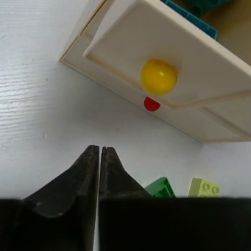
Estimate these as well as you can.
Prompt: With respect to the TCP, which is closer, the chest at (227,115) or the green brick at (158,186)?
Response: green brick

